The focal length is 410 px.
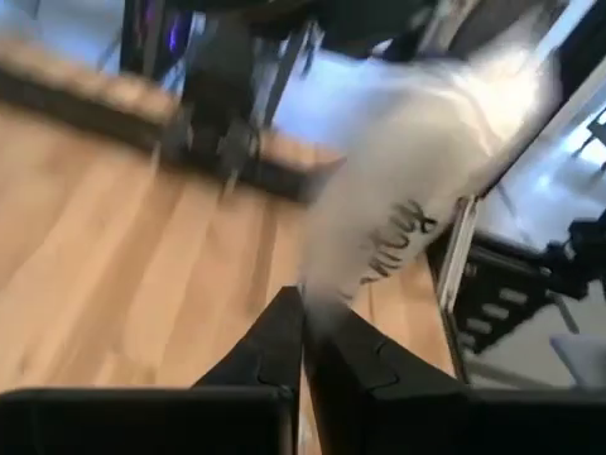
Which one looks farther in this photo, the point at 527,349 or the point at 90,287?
the point at 527,349

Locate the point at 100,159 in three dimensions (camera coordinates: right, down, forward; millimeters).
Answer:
(-266, -89, 516)

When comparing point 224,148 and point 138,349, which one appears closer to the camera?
point 138,349

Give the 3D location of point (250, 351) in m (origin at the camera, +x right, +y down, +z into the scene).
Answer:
(-0.009, 0.021, 0.067)

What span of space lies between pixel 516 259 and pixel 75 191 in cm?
65.3

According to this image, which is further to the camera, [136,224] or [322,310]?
[136,224]

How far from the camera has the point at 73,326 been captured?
34.7 centimetres

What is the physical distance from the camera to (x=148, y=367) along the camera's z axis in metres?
0.35

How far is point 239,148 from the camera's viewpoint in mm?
561

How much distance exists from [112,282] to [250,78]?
0.944 ft

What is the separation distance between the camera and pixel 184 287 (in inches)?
16.66

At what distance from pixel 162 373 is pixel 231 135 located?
0.33m

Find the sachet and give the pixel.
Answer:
(418,164)

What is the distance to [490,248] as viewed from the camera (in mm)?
678

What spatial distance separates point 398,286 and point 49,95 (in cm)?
55.3

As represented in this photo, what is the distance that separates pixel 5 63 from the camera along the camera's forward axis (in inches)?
21.94

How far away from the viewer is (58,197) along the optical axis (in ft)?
1.46

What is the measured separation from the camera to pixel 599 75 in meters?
0.46
